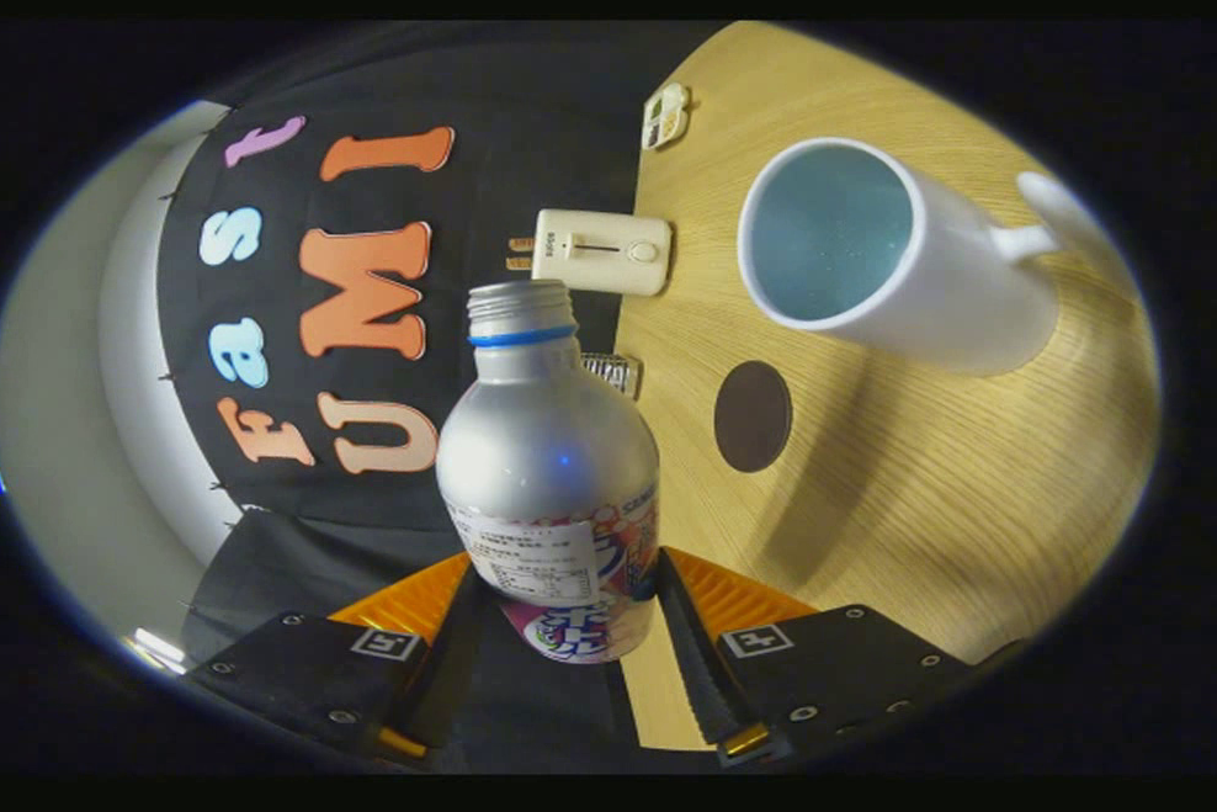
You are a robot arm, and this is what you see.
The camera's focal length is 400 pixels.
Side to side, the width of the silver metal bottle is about 61 mm.
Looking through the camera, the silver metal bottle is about 96 mm away.
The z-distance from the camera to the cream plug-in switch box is 410 mm.
